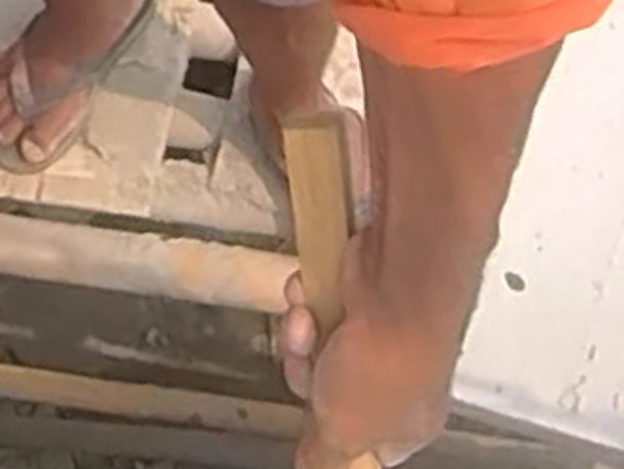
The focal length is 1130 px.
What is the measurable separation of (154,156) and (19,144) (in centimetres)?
12.6

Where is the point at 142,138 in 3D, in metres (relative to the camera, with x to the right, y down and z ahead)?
(-0.164, -0.093, 1.128)

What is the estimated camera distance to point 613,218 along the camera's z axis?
985 mm

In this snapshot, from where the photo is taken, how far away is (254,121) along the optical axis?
3.605 feet

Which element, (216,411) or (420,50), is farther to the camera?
(216,411)

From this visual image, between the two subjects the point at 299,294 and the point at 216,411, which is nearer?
the point at 299,294

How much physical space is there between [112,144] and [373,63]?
768 millimetres

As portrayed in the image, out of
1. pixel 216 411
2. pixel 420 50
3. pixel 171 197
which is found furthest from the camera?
pixel 216 411

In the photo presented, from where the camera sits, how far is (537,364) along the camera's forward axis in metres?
0.958

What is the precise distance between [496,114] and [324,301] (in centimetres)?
13.6

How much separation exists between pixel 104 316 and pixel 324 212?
2172mm

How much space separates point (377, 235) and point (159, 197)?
705 mm

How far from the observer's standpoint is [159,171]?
1.119m

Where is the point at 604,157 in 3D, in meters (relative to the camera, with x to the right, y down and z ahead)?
(0.264, -0.069, 1.005)

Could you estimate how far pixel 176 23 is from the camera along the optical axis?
1.160 metres

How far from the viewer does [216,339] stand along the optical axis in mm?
2583

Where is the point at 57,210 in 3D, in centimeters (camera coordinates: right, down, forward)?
(-25.0, -2.3, 115.0)

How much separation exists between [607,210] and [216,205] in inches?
14.78

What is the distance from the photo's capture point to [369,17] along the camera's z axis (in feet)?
1.109

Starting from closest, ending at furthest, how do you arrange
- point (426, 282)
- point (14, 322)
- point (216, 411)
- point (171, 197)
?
point (426, 282)
point (171, 197)
point (216, 411)
point (14, 322)

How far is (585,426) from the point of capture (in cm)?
93.9

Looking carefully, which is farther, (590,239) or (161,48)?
(161,48)

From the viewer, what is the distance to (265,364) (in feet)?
8.307
